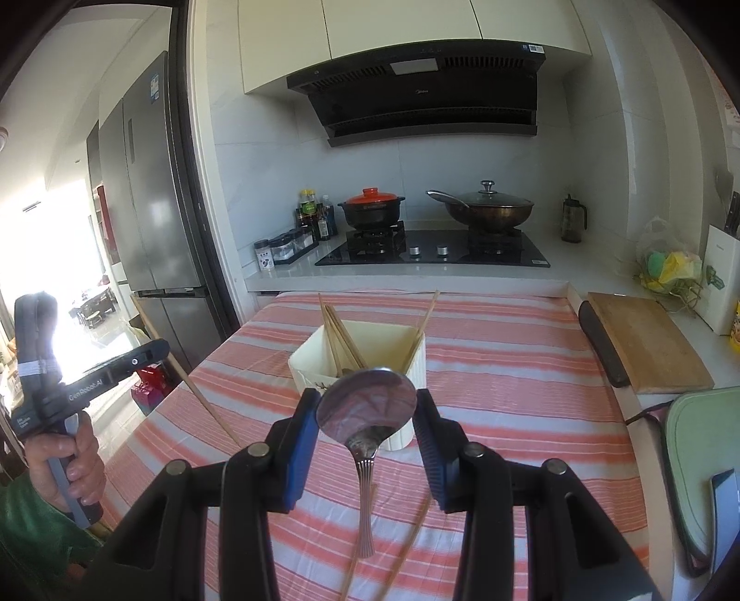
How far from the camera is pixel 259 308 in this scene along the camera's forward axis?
3.293 ft

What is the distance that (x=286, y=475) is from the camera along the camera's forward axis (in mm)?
66

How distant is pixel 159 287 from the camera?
1.09m

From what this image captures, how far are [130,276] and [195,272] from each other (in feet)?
2.33

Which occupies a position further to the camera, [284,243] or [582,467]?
[284,243]

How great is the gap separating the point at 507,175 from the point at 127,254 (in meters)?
1.88

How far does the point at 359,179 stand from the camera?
118.5cm

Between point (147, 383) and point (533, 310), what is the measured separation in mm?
2047

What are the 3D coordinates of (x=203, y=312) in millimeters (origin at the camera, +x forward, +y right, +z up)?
(1025, -659, 28)

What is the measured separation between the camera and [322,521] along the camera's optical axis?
0.27 m

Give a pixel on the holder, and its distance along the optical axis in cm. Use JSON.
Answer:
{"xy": [356, 356], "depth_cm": 40.3}

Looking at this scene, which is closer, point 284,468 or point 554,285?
point 284,468

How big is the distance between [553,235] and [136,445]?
1487mm

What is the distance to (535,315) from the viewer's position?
1.883 ft

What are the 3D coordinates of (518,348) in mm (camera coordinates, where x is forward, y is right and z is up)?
(485, 292, -56)

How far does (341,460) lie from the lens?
34.9 cm

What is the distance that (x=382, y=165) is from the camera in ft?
3.69

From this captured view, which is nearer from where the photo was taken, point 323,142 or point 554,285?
point 554,285

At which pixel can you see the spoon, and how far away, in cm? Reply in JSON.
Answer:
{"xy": [368, 407], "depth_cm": 11.1}
